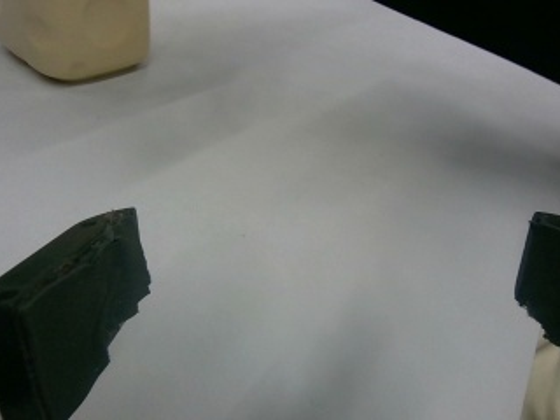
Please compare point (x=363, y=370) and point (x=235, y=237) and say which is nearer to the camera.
Point (x=363, y=370)
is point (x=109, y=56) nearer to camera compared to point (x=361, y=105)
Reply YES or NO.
YES
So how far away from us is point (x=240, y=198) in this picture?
21.5 centimetres
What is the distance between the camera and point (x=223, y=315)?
16.4 centimetres
